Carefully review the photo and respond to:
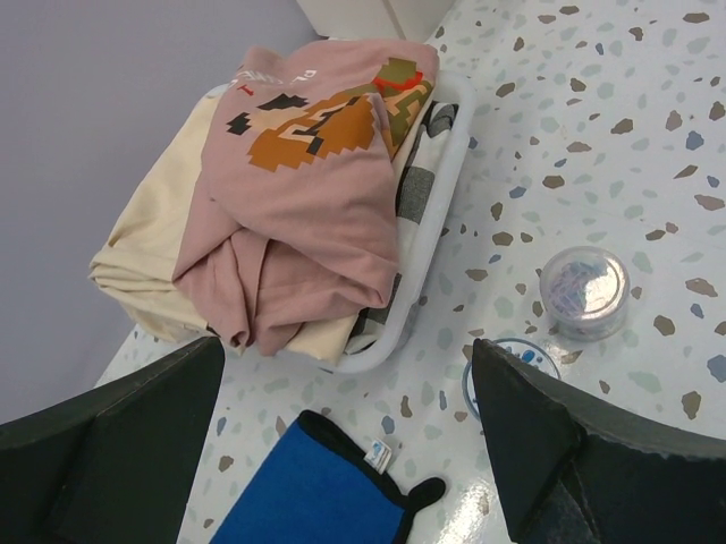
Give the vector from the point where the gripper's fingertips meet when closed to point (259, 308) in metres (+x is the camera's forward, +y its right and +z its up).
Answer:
(0.167, -0.071, 0.001)

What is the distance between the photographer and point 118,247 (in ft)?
1.37

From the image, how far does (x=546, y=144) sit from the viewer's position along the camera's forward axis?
0.42 m

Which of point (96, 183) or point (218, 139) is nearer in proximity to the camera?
point (218, 139)

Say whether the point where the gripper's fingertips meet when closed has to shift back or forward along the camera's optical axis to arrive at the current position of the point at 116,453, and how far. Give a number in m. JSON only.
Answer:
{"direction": "back", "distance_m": 0.063}

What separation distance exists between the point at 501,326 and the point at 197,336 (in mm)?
260

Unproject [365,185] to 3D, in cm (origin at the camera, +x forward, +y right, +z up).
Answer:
(28.8, -0.3, 5.9)

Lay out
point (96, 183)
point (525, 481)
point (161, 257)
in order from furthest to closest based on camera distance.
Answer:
1. point (96, 183)
2. point (161, 257)
3. point (525, 481)

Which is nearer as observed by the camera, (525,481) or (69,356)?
(525,481)

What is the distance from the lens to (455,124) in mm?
346

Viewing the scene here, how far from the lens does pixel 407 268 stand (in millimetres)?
317

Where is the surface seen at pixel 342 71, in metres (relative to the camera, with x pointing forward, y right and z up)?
(0.394, -0.025, 0.183)

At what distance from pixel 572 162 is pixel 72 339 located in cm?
62.2

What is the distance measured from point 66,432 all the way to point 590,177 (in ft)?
1.38

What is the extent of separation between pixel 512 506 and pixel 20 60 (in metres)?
0.56

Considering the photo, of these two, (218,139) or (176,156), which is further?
(176,156)

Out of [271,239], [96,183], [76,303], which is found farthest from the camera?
[76,303]

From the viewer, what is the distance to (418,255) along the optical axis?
0.32 m

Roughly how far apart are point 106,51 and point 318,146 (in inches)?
13.62

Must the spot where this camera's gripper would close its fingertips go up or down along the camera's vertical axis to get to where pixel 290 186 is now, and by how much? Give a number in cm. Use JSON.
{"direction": "up", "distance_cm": 8.2}

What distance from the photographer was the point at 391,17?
51.9 cm

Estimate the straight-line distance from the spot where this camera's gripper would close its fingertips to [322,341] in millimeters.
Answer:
160

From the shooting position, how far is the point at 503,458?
0.380ft

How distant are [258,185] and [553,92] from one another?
1.068ft

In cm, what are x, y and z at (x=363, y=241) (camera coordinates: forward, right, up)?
(29.0, -0.4, 2.2)

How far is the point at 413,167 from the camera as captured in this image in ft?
1.08

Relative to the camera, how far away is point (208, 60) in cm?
55.5
